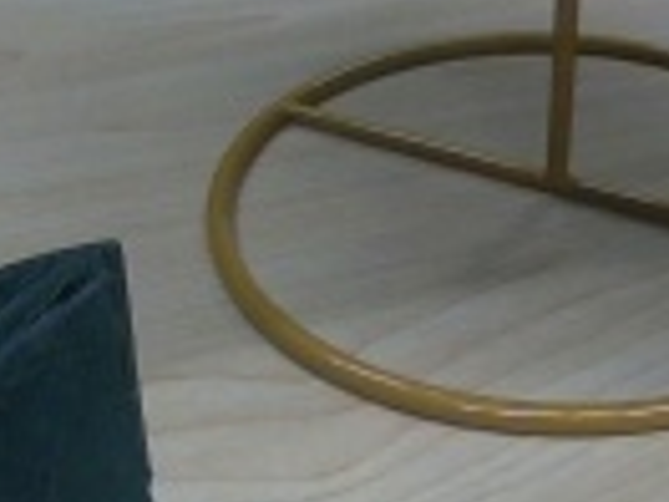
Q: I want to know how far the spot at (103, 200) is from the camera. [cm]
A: 27.0 cm.
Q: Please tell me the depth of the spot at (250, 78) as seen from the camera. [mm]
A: 315 mm.
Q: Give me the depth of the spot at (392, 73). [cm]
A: 31.2 cm.
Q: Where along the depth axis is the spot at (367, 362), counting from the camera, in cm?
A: 21.6 cm.
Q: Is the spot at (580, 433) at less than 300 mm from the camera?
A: Yes.
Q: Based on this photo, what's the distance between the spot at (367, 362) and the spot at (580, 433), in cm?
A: 4.4 cm.
